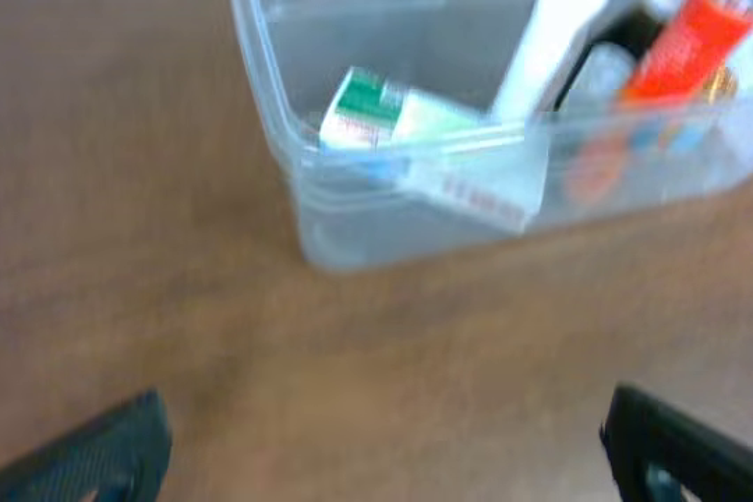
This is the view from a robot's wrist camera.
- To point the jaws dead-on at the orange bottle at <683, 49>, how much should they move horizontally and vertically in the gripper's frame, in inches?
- Right by 4.9 inches, up by 2.6 inches.
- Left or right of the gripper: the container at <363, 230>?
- Left.
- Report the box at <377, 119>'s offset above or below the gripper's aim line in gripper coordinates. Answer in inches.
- Up by 1.2 inches.
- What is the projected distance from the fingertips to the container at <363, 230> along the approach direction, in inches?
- 4.4 inches.
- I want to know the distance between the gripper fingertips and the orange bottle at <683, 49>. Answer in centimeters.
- 19.7 centimeters.
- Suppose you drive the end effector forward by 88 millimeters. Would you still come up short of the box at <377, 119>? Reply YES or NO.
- YES.
